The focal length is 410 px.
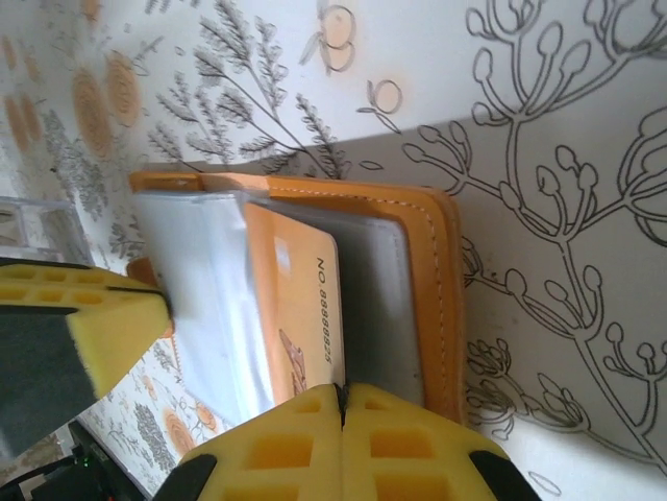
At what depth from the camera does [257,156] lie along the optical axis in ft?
0.403

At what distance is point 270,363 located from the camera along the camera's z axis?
132mm

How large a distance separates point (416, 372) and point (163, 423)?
0.792 feet

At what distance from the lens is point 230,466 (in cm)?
6.1

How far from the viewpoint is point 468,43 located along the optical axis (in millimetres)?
74

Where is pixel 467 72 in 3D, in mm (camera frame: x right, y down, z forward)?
(25, -33, 76)

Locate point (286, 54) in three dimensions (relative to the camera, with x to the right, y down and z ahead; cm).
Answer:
(-1.3, -5.0, 10.4)

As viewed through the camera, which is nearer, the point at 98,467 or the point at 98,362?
the point at 98,362

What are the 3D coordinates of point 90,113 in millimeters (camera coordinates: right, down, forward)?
(-121, -67, 198)

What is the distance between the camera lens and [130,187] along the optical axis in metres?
0.192

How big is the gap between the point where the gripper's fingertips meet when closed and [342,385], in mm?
7

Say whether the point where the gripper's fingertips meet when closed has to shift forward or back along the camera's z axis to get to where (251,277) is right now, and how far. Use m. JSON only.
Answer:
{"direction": "forward", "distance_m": 0.034}

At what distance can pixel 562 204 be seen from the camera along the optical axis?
2.82 inches

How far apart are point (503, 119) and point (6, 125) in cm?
37.5

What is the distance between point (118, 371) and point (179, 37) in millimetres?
120

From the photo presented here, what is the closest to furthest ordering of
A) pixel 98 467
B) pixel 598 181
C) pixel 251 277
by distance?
pixel 598 181 < pixel 251 277 < pixel 98 467

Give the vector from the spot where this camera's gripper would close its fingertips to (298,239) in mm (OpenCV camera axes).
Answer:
(-10, -38, 2)

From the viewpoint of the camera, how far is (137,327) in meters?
0.159

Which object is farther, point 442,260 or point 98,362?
point 98,362

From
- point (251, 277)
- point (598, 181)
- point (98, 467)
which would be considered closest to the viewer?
point (598, 181)

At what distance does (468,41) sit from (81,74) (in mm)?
192

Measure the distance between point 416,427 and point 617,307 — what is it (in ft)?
0.135

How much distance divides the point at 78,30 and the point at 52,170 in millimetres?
119

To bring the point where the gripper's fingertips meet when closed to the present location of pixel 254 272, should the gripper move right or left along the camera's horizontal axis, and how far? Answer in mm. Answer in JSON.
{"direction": "left", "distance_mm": 26}

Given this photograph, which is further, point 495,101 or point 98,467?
point 98,467

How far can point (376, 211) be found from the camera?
8.9cm

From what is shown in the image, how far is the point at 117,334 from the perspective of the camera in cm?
15.0
